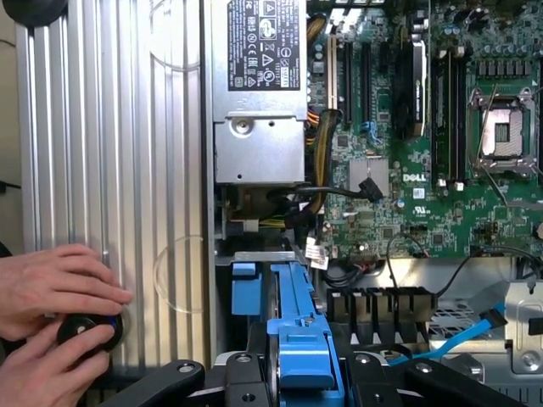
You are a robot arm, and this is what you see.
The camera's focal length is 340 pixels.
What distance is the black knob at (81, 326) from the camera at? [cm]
Maybe 35.4 centimeters.
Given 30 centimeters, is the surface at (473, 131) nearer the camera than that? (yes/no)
No
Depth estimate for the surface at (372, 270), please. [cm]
It's 40.1 centimeters away.
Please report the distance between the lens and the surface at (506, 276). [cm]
The surface at (506, 276) sits about 40.5 centimeters away.
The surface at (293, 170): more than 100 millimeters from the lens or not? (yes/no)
Yes
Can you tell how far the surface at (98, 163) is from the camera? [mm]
Maybe 408 millimeters.
